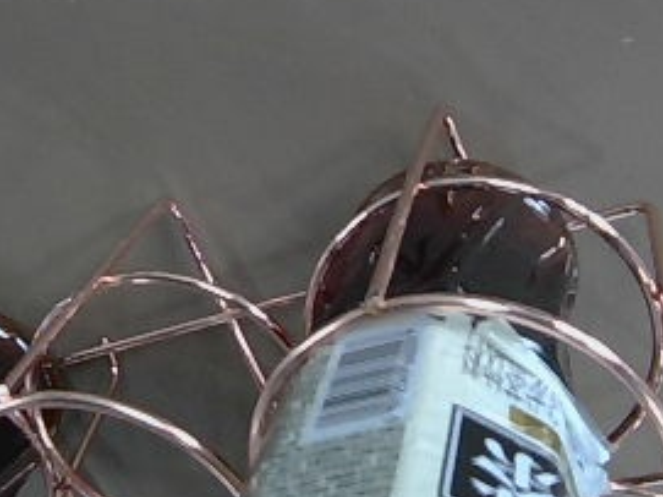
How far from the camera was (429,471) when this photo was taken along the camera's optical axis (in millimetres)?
193

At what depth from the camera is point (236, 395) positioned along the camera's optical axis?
382 millimetres

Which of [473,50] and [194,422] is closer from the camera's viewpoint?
[473,50]

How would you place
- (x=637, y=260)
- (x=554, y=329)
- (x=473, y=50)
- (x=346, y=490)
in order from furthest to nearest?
(x=637, y=260) → (x=473, y=50) → (x=554, y=329) → (x=346, y=490)

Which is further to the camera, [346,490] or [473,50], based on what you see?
[473,50]

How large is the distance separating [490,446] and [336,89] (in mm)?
147

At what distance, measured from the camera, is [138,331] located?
373 millimetres

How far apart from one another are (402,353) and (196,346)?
0.526ft

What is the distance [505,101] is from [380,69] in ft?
0.119

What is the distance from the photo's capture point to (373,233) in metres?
0.295

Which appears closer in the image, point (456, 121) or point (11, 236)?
point (456, 121)

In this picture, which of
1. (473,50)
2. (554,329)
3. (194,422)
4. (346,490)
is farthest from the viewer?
(194,422)

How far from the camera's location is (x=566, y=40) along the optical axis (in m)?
0.312

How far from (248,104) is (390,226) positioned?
0.231 feet

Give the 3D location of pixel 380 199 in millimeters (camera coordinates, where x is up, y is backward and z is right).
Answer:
(14, -314, 13)

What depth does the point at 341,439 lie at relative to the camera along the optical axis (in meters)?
0.206

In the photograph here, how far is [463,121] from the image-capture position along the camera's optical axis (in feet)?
1.069

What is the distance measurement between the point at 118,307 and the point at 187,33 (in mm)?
99

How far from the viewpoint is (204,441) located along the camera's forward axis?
0.393m

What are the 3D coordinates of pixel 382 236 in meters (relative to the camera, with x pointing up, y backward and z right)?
(0.003, -0.284, 0.013)

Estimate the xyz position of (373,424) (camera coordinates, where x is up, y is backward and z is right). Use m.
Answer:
(-0.032, -0.208, 0.007)

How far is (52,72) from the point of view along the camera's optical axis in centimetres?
33.0

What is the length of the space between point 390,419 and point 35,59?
7.04 inches
